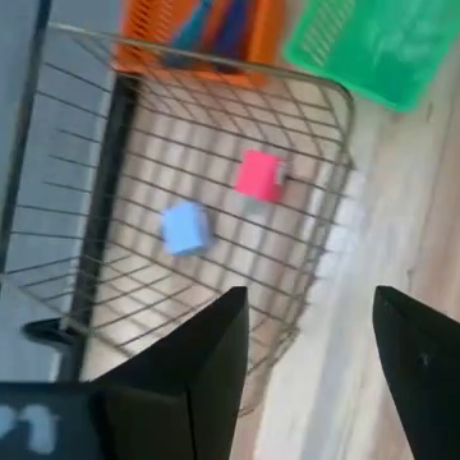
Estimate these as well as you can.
(1) Left or right of the gripper: the lilac cube located at (x=185, y=228)?
Solution: left
(2) Estimate the left/right move needed to align the gripper with the pink cube located at (x=258, y=175). A rough figure will do.
Solution: left: 27 mm
(3) How far must I push the gripper forward so the fingertips line up with the pink cube located at (x=258, y=175)? A rough figure will do.
Solution: 256 mm
